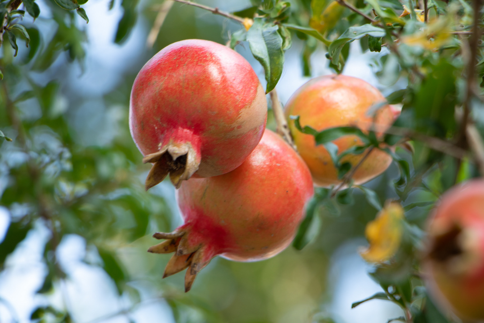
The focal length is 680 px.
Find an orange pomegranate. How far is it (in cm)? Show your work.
Pixel: (338, 112)
Edge pixels: (322, 76), (356, 183)
Span in pixels = √((356 - 322)² + (183 - 76)²) = 112 px
True span ≈ 8.3 cm
Distance = focal length × true span / span in pixels = 680 × 8.3 / 112 = 50.4 cm
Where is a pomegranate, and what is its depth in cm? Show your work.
Pixel: (239, 211)
Edge pixels: (164, 273), (305, 165)
Span in pixels = √((305 - 164)² + (273 - 165)²) = 178 px
True span ≈ 11.3 cm
Distance = focal length × true span / span in pixels = 680 × 11.3 / 178 = 43.2 cm
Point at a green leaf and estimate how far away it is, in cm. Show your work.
Pixel: (267, 50)
Edge pixels: (258, 18), (275, 85)
Span in pixels = √((275 - 258)² + (85 - 18)²) = 69 px
True span ≈ 4.2 cm
Distance = focal length × true span / span in pixels = 680 × 4.2 / 69 = 41.4 cm
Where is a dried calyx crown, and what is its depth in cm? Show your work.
Pixel: (182, 255)
Edge pixels: (155, 233), (201, 269)
Span in pixels = √((201 - 155)² + (269 - 233)²) = 58 px
True span ≈ 3.8 cm
Distance = focal length × true span / span in pixels = 680 × 3.8 / 58 = 44.6 cm
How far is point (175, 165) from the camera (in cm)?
40.0
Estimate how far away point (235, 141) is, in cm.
39.5
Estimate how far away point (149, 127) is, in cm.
39.5
